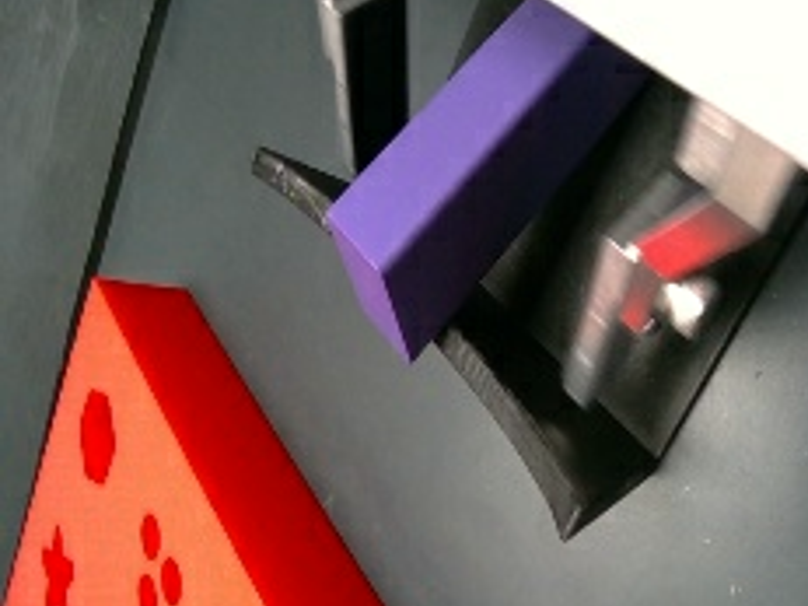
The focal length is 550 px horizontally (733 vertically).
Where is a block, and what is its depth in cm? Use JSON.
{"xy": [414, 232], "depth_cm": 11.7}
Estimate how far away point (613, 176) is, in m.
0.170
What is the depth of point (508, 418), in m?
0.130
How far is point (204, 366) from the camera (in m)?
0.270
